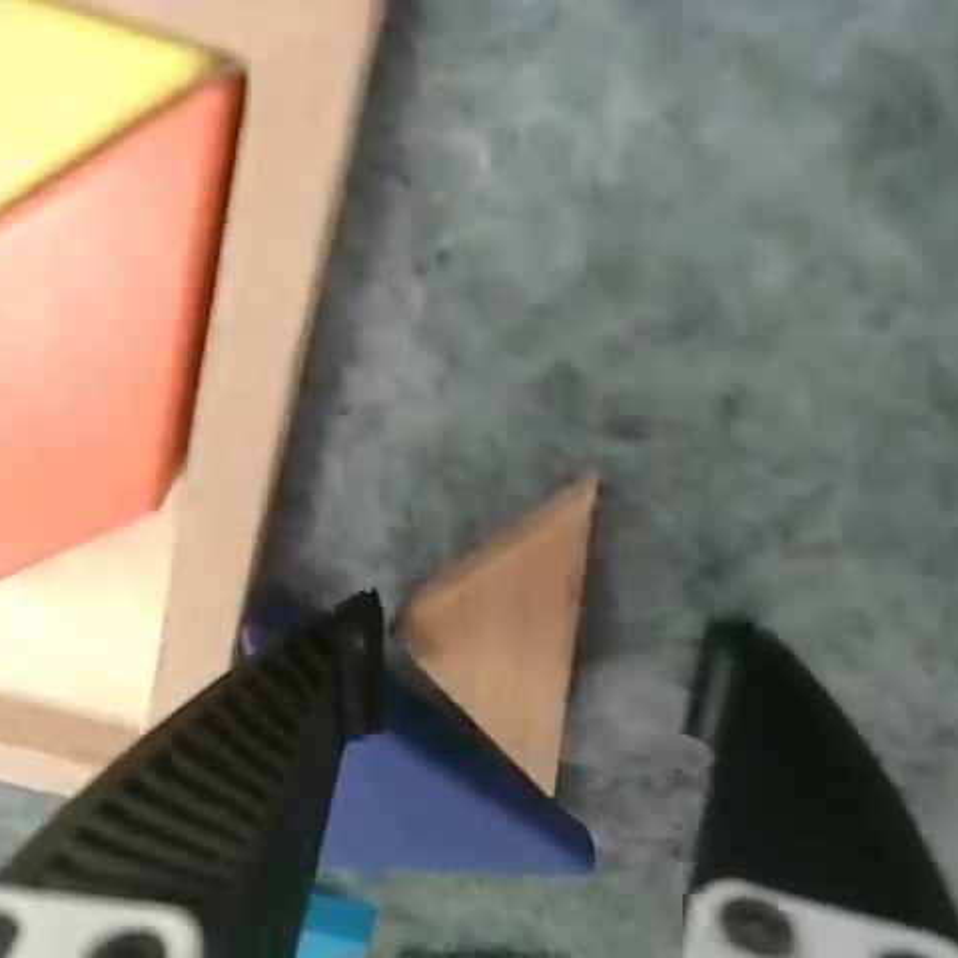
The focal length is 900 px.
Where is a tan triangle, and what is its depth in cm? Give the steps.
Position in the image: (491, 627)
Endpoints: (405, 611), (575, 635)
Apparent size = √((575 − 405)² + (635 − 611)²) = 172 px
True size ≈ 2.2 cm
Distance = focal length × true size / apparent size = 900 × 2.2 / 172 = 11.5 cm
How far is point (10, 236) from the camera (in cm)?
9.2
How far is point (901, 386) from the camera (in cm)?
10.0
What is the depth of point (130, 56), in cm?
8.1
